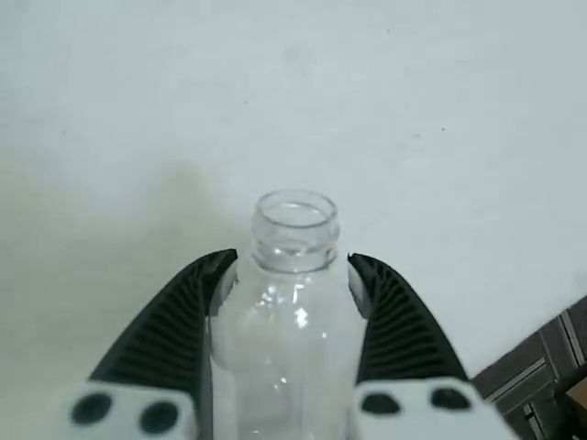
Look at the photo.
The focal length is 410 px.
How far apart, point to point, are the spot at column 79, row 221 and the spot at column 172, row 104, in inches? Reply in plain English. Close to 1.9 inches.
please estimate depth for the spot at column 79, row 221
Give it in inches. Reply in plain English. The spot at column 79, row 221 sits about 5.2 inches away.
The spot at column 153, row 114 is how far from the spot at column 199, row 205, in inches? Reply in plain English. Best guess: 1.3 inches.
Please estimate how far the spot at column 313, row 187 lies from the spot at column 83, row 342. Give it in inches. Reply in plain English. Approximately 3.7 inches.
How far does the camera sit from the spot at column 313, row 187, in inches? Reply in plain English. Close to 5.8 inches.
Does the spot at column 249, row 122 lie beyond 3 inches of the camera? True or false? true
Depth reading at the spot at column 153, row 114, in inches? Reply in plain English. Around 5.1 inches.
